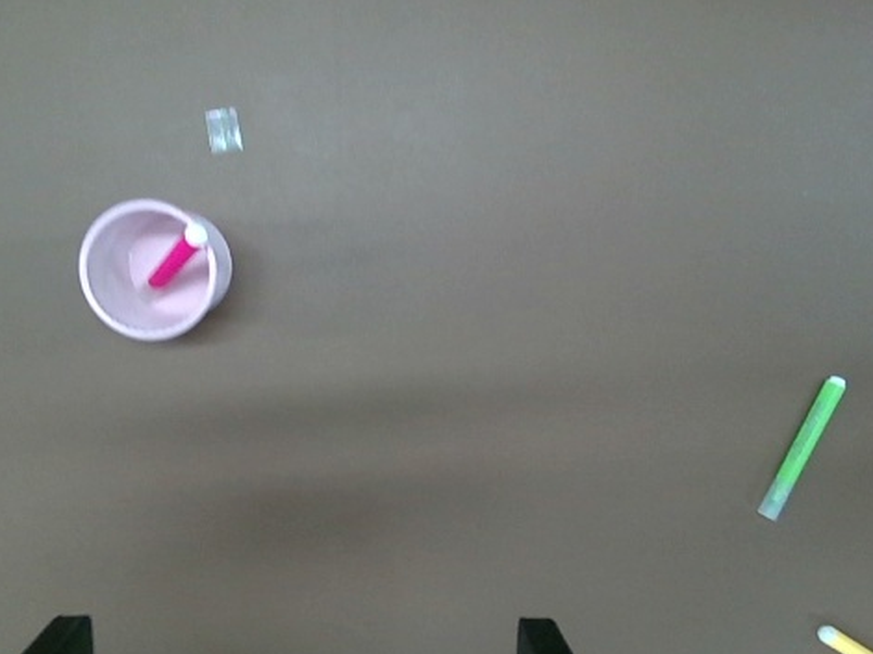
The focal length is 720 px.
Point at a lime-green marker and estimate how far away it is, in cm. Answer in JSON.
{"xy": [833, 389], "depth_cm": 59.3}
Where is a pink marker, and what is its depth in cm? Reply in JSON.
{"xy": [193, 239], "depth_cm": 48.4}
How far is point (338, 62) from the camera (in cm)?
54.6
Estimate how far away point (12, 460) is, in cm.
59.0
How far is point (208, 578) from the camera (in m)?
0.613
